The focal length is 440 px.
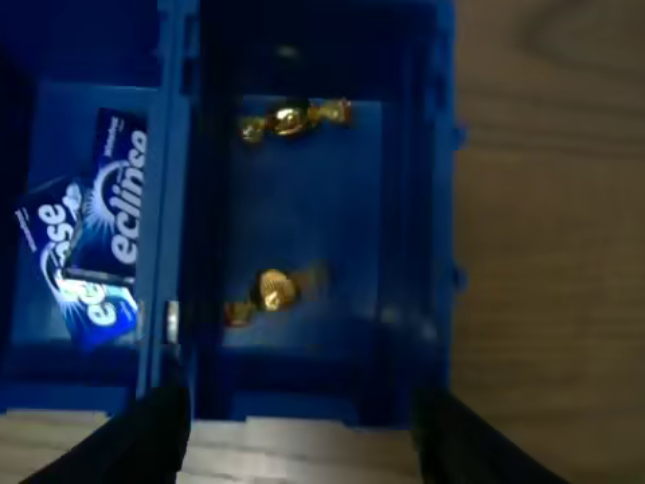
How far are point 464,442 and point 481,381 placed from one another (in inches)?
6.93

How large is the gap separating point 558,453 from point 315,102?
0.739ft

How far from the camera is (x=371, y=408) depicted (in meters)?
0.20

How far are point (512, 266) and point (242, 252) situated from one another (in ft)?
0.48

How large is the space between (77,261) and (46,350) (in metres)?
0.06

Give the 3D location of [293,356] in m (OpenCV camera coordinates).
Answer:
(-0.015, 0.058, 0.222)

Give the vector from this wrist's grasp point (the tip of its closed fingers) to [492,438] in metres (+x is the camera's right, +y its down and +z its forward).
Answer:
(0.031, 0.000, -0.028)

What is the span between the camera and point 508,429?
0.761 ft

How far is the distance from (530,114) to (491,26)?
56 millimetres

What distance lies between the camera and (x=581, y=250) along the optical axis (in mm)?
247

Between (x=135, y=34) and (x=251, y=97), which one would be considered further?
(x=251, y=97)

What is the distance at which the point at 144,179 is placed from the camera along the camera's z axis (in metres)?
0.15

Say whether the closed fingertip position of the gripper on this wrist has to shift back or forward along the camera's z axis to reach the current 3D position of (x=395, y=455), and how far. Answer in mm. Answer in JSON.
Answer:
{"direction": "back", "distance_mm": 21}

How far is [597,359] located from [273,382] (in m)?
0.17

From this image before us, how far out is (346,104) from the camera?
0.773 feet

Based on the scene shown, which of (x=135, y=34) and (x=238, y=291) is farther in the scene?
(x=238, y=291)

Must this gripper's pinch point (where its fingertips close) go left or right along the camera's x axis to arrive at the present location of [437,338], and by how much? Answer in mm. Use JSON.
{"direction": "right", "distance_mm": 42}

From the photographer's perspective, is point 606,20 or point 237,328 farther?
point 606,20

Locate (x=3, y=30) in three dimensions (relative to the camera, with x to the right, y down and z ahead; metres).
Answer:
(-0.136, -0.090, 0.181)

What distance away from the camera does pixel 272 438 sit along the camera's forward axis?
21.8 cm

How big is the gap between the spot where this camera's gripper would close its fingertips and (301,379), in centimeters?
11.9

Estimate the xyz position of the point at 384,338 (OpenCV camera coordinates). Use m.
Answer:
(0.029, 0.045, 0.208)

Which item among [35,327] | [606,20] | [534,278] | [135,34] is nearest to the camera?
[135,34]

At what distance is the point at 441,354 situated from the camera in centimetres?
14.7

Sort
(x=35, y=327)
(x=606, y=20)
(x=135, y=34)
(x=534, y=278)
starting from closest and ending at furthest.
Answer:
1. (x=135, y=34)
2. (x=35, y=327)
3. (x=534, y=278)
4. (x=606, y=20)

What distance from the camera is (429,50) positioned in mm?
165

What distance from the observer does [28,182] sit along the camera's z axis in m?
0.22
